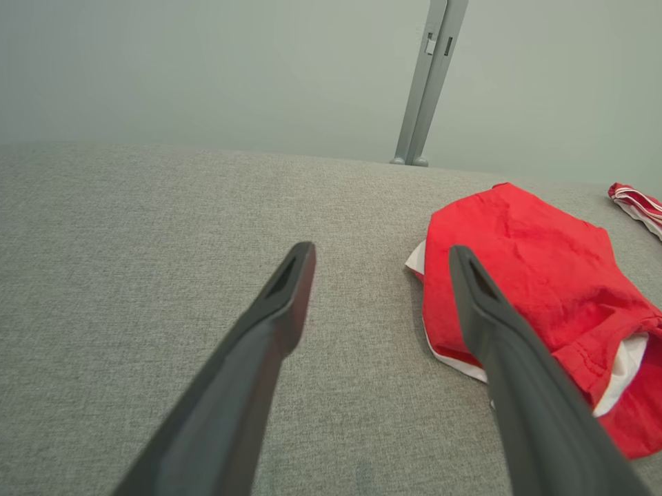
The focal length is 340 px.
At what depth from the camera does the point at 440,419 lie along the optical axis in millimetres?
182

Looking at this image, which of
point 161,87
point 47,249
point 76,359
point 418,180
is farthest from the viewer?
point 161,87

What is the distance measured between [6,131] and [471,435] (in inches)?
28.46

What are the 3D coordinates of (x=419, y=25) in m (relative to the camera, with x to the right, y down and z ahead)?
(0.150, -0.381, 0.543)

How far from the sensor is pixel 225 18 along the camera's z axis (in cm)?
50.3

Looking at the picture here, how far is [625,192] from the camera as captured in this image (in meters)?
0.39

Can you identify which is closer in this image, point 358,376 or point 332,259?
point 358,376

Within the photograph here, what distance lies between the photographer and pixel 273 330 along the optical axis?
0.263 feet

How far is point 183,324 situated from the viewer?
8.18 inches

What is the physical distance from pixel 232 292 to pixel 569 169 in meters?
0.87

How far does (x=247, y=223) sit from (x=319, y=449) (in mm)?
174

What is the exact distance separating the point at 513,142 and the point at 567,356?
0.68m

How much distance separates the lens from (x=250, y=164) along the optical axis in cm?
36.4

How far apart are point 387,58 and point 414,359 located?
54.7 centimetres

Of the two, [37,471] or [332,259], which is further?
[332,259]

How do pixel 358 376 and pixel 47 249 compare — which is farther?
pixel 47 249

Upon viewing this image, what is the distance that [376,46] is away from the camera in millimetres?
558

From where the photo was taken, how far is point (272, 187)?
1.079 ft

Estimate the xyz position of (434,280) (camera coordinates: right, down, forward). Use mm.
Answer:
(67, 21, 211)

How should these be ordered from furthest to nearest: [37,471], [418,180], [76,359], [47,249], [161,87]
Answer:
[161,87], [418,180], [47,249], [76,359], [37,471]

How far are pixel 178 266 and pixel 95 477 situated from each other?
0.12 metres

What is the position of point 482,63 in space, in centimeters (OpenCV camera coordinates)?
(28.4, -34.9, 59.0)

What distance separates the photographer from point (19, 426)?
162 mm
